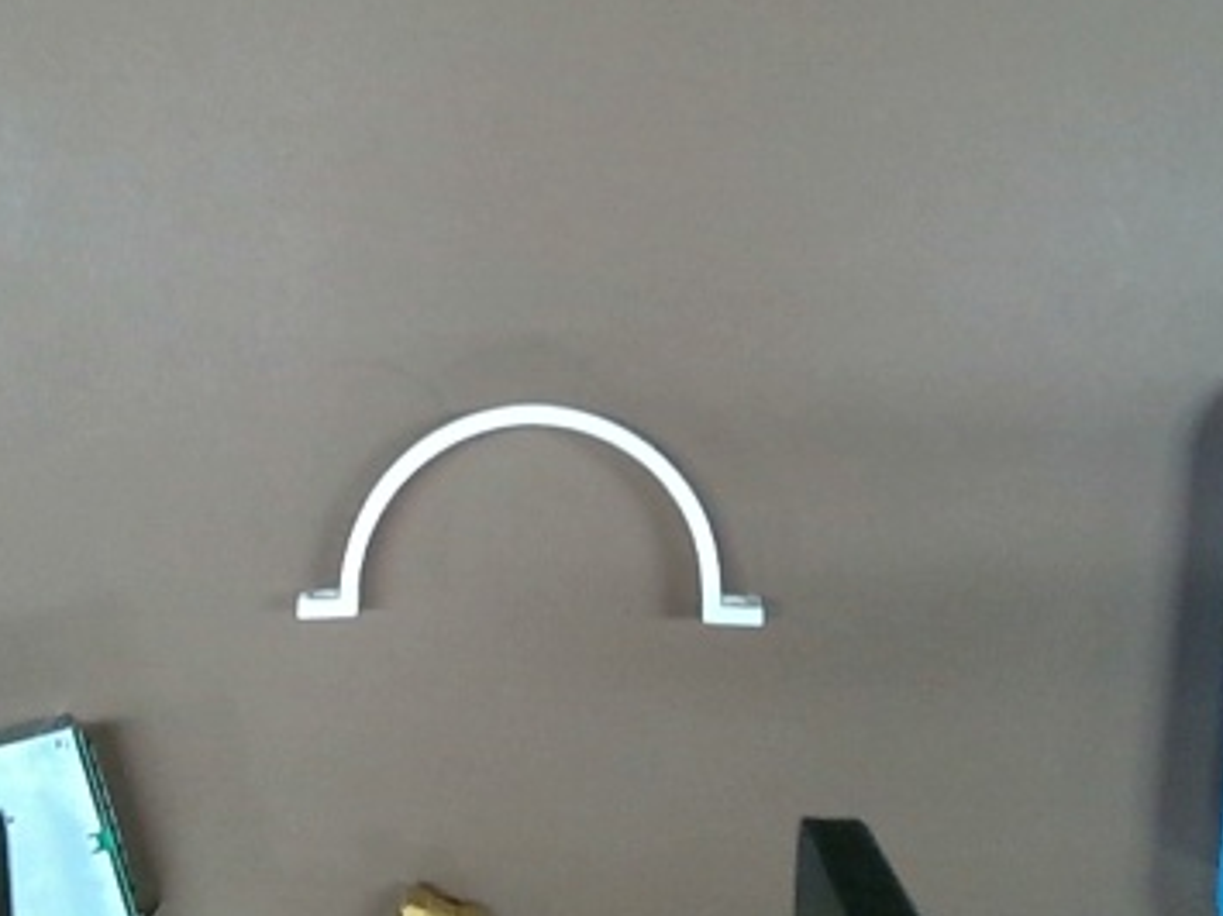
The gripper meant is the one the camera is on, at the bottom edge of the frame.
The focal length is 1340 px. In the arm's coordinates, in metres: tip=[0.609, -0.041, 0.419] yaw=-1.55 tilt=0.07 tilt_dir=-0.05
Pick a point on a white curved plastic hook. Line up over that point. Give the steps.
White curved plastic hook: pixel (318, 604)
Where the gripper would land: (460, 514)
Gap right in the image ≈ -0.061 m
Gap up in the image ≈ -0.034 m
Image right, in the arm's axes = (cos(yaw), sin(yaw)) = (cos(-1.55), sin(-1.55)) = (0.021, -1.000)
Image up, in the arm's axes = (-sin(yaw), cos(yaw)) = (1.000, 0.021)
Move = gap right × image right + gap up × image up = -0.061 × (0.021, -1.000) + (-0.034) × (1.000, 0.021) = (-0.035, 0.060) m
New position = tip + move = (0.609, -0.041) + (-0.035, 0.060) = (0.574, 0.019) m
Length of the move = √((-0.035)² + 0.060²) = 0.069 m
Already lined up (within 0.02 m)? 0.069 ≥ 0.02, so no
